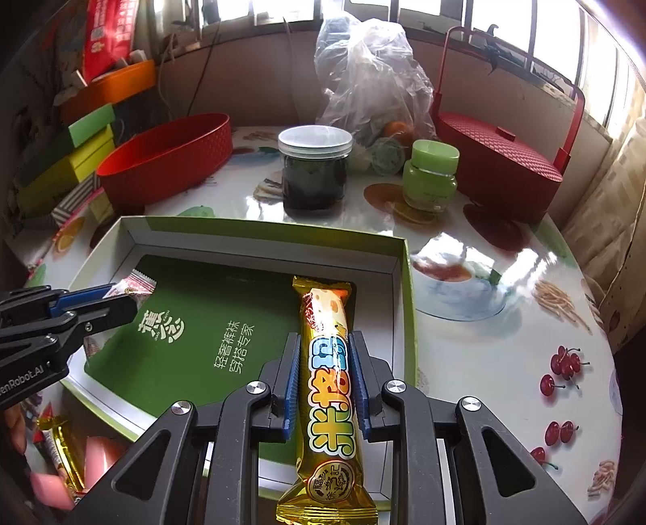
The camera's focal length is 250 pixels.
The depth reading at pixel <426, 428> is 2 in.
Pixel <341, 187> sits 9 in from the camera.
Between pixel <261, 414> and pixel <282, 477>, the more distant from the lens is pixel <282, 477>.
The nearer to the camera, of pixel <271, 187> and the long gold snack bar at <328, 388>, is the long gold snack bar at <328, 388>.
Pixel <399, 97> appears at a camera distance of 9 in.
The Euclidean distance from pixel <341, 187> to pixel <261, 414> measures 8 in.
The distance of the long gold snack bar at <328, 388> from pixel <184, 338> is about 4 in.
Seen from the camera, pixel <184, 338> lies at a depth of 6 in.
